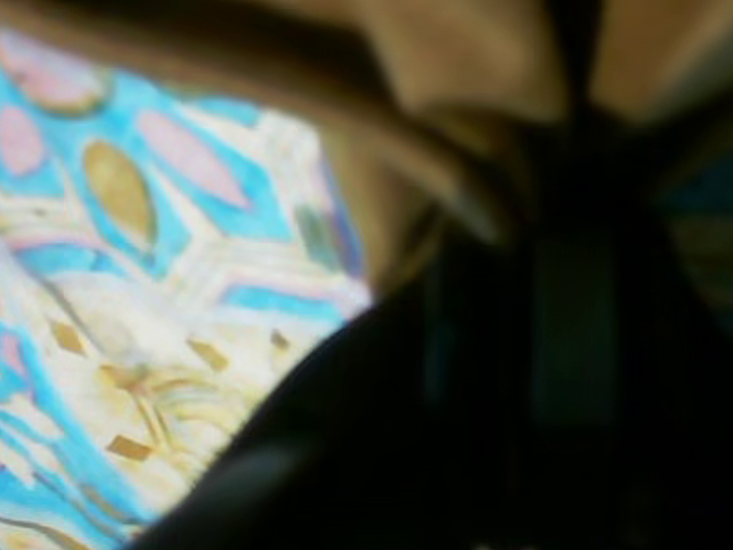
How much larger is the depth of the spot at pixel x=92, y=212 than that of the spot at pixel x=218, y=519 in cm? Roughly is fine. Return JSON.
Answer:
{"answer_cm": 9}
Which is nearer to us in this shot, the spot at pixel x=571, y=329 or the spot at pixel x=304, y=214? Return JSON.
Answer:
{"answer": "spot at pixel x=571, y=329"}
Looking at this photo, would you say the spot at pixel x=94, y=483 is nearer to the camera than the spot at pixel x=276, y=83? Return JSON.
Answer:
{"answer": false}
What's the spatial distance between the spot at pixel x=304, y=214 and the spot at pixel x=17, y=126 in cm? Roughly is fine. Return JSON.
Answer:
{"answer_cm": 5}
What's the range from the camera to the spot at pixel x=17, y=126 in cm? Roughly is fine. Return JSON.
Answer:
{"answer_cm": 16}
